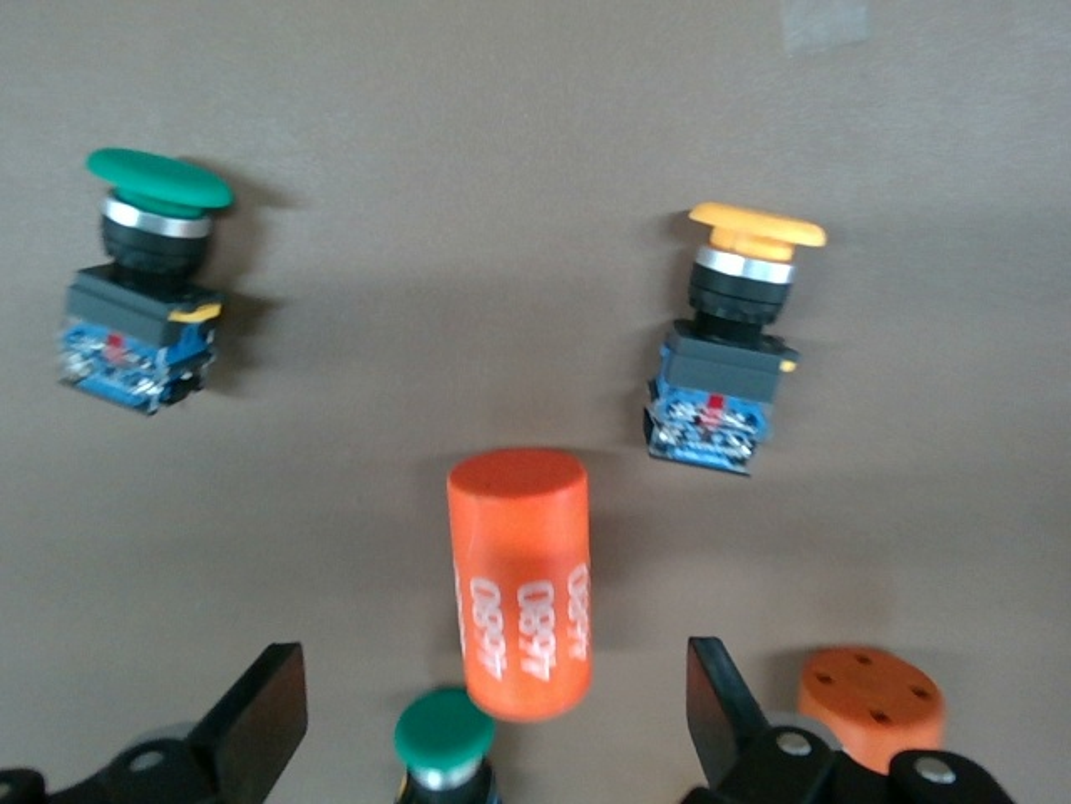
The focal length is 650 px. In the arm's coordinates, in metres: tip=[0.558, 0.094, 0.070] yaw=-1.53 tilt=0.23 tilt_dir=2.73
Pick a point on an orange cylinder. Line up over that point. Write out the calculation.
Orange cylinder: at (519, 501)
Spot straight below the gripper: (520, 572)
Offset right in the image ≈ 0.000 m
Offset up in the image ≈ 0.023 m
Image right, in the arm's axes = (cos(yaw), sin(yaw)) = (cos(-1.53), sin(-1.53)) = (0.041, -0.999)
Image up, in the arm's axes = (-sin(yaw), cos(yaw)) = (0.999, 0.041)
Move = offset right · image right + offset up · image up = 0.000 · (0.041, -0.999) + 0.023 · (0.999, 0.041) = (0.023, 0.001) m
Goal = tip + move = (0.558, 0.094) + (0.023, 0.001) = (0.581, 0.095) m
Length of the move = √(0.023² + 0.001²) = 0.023 m
Lined up to begin with (within 0.02 m)? 0.023 ≥ 0.02, so no
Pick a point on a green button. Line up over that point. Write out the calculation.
Green button: at (440, 736)
Spot straight below the gripper: (520, 572)
Offset right in the image ≈ -0.035 m
Offset up in the image ≈ -0.083 m
Image right, in the arm's axes = (cos(yaw), sin(yaw)) = (cos(-1.53), sin(-1.53)) = (0.041, -0.999)
Image up, in the arm's axes = (-sin(yaw), cos(yaw)) = (0.999, 0.041)
Move = offset right · image right + offset up · image up = -0.035 · (0.041, -0.999) + (-0.083) · (0.999, 0.041) = (-0.084, 0.032) m
Goal = tip + move = (0.558, 0.094) + (-0.084, 0.032) = (0.474, 0.126) m
Length of the move = √((-0.084)² + 0.032²) = 0.090 m
Lined up to begin with (within 0.02 m)? 0.090 ≥ 0.02, so no
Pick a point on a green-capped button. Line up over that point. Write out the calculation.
Green-capped button: at (161, 185)
Spot straight below the gripper: (520, 572)
Offset right in the image ≈ -0.106 m
Offset up in the image ≈ 0.117 m
Image right, in the arm's axes = (cos(yaw), sin(yaw)) = (cos(-1.53), sin(-1.53)) = (0.041, -0.999)
Image up, in the arm's axes = (-sin(yaw), cos(yaw)) = (0.999, 0.041)
Move = offset right · image right + offset up · image up = -0.106 · (0.041, -0.999) + 0.117 · (0.999, 0.041) = (0.113, 0.111) m
Goal = tip + move = (0.558, 0.094) + (0.113, 0.111) = (0.671, 0.205) m
Length of the move = √(0.113² + 0.111²) = 0.158 m
Lined up to begin with (within 0.02 m)? 0.158 ≥ 0.02, so no
